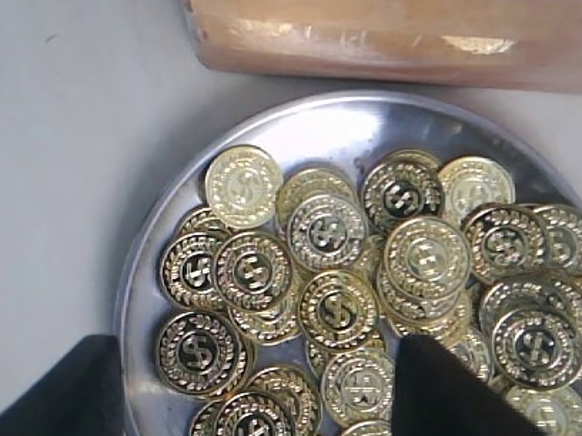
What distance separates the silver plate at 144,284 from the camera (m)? Maybe 0.291 metres.
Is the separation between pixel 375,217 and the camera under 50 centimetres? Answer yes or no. yes
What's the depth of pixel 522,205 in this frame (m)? The depth is 0.294 metres.
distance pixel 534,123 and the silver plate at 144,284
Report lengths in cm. Roughly 17.9 centimetres.
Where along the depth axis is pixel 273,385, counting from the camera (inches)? I'd say 11.6 inches.
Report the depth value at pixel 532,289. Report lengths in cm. About 28.8 centimetres from the camera.
